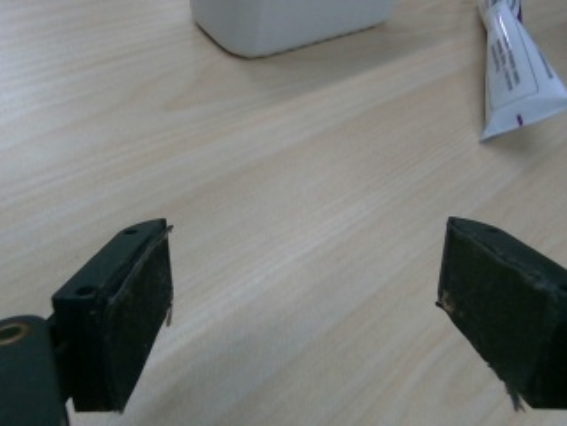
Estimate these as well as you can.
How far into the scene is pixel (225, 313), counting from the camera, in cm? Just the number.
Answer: 13.8
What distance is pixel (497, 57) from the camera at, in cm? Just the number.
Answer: 25.1
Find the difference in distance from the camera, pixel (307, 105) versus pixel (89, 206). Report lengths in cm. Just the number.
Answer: 6.4
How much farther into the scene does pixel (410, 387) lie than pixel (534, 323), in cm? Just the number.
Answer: 6.7
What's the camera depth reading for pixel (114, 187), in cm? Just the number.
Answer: 16.2
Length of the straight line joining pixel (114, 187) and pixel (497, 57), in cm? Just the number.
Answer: 24.6
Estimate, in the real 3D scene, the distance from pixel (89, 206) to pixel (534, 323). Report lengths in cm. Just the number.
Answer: 15.1
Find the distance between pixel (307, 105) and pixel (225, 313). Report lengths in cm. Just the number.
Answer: 13.0
